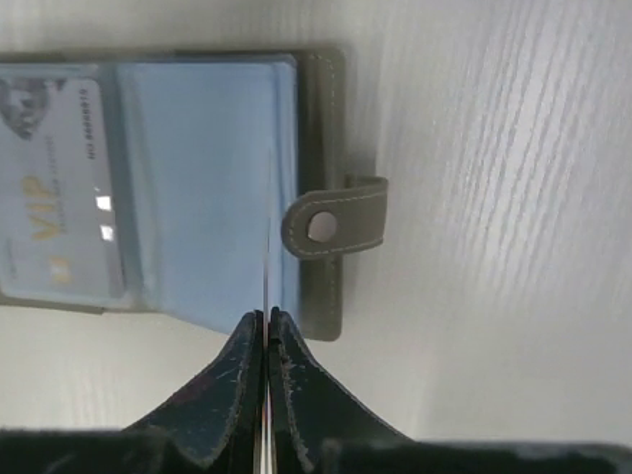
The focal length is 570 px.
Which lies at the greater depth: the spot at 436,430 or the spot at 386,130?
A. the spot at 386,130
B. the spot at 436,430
B
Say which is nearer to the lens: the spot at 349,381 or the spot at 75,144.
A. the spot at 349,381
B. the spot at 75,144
B
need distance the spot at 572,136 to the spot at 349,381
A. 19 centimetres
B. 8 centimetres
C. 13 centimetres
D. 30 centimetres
C
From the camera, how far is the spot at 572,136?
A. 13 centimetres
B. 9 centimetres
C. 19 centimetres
C
